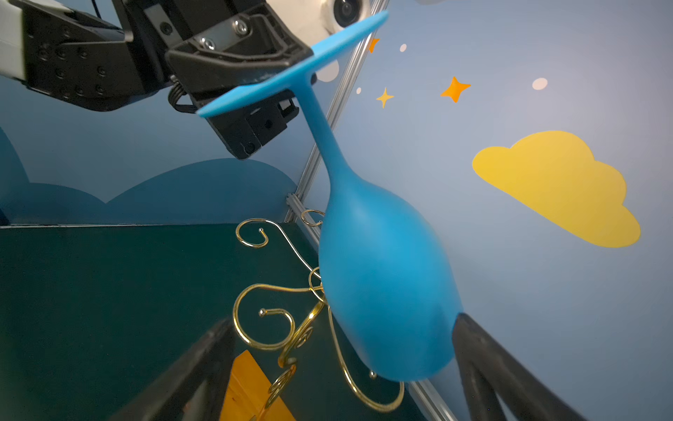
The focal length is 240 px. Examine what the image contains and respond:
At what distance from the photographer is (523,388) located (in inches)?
2.41

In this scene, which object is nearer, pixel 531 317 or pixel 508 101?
pixel 531 317

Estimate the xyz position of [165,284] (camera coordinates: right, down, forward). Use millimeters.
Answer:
(-388, 191, 528)

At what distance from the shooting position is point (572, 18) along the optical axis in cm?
41.9

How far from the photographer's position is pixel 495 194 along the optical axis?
1.602ft

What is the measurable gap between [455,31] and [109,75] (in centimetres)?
66.5

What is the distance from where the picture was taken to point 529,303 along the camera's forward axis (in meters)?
0.436

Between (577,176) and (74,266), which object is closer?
(577,176)

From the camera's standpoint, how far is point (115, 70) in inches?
7.28

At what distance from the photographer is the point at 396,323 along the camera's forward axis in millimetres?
115

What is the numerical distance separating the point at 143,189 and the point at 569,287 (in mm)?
977

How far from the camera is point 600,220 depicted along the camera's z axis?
37.9 centimetres

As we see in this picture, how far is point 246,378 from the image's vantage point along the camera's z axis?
0.431 metres

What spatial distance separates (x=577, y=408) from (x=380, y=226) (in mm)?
554

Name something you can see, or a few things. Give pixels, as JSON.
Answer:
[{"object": "blue wine glass", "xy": [382, 291]}]

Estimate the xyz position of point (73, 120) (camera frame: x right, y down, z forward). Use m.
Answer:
(-0.579, -0.148, 0.514)

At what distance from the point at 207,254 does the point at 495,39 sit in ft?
2.790

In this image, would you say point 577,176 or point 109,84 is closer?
point 109,84
